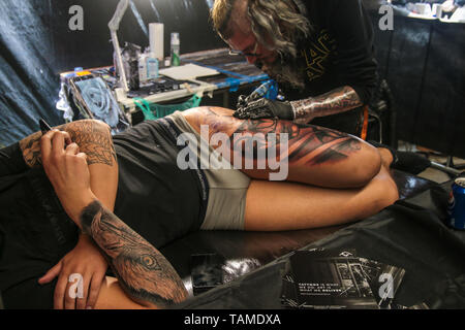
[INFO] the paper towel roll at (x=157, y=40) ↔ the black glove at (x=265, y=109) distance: 1.26 metres
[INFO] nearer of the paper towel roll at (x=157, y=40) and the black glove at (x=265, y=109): The black glove
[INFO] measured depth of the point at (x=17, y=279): 1.64 metres
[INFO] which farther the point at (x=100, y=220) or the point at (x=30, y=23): The point at (x=30, y=23)
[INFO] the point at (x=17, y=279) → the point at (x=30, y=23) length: 1.47 metres
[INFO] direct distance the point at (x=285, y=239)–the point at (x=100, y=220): 0.61 metres
